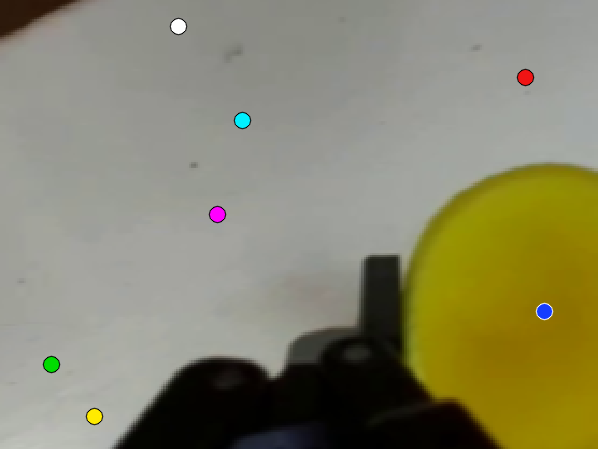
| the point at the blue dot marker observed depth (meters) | 0.159 |
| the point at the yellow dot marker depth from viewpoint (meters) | 0.293 |
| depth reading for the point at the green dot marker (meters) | 0.288 |
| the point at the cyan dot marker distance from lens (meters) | 0.251 |
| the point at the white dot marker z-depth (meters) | 0.244 |
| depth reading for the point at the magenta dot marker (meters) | 0.262 |
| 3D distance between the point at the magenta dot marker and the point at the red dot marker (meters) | 0.103 |
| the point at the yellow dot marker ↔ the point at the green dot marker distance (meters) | 0.024 |
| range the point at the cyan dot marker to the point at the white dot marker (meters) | 0.033 |
